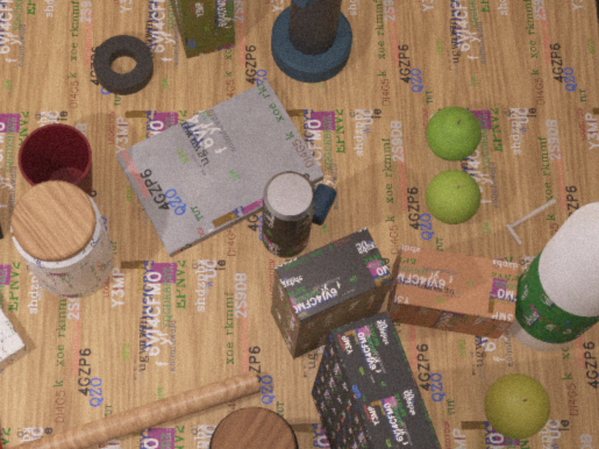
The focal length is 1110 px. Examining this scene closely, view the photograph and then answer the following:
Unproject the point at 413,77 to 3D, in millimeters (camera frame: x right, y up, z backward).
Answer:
(134, 173, -1304)

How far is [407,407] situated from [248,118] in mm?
481

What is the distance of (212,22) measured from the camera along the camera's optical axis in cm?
123.7

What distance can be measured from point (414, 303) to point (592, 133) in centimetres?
33.0

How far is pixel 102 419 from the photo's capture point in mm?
1138

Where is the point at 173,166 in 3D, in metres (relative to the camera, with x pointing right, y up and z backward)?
(-0.141, 0.064, -1.237)

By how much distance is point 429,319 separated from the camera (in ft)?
3.85

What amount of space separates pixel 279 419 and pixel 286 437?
19 millimetres

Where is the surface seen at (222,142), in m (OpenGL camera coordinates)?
(-0.087, 0.093, -1.249)

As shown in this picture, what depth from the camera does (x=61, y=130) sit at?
46.19 inches

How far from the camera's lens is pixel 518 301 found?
1.15m

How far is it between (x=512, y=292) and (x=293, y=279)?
24.5 centimetres

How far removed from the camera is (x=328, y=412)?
1081mm

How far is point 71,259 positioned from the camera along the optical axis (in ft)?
3.56

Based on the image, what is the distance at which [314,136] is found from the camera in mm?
1274

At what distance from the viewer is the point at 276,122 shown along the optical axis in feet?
4.13
